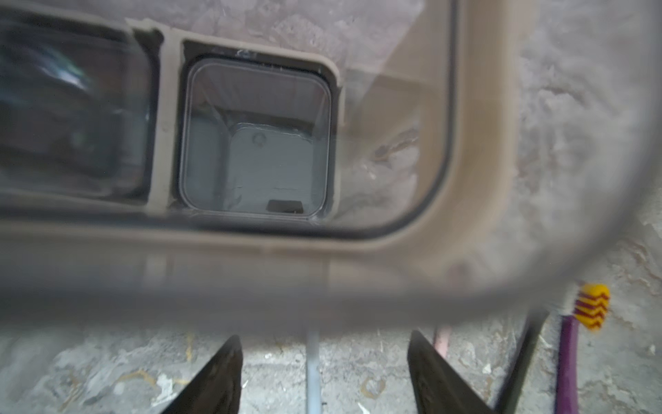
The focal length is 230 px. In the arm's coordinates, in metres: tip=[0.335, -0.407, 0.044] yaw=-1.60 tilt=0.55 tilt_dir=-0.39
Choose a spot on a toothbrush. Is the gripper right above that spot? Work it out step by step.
Toothbrush: at (591, 304)
Spot straight below the gripper: (314, 316)
Offset right in the image ≈ 0.165 m
Offset up in the image ≈ 0.001 m
Image right, in the arm's axes = (cos(yaw), sin(yaw)) = (cos(-1.60), sin(-1.60)) = (-0.029, -1.000)
Image up, in the arm's axes = (-sin(yaw), cos(yaw)) = (1.000, -0.029)
Move = offset right · image right + offset up · image up = 0.165 · (-0.029, -1.000) + 0.001 · (1.000, -0.029) = (-0.004, -0.165) m
New position = tip + move = (0.335, -0.407) + (-0.004, -0.165) = (0.331, -0.572) m
Distance to move = √((-0.004)² + (-0.165)²) = 0.165 m
Lined up (within 0.02 m)? 0.165 ≥ 0.02, so no
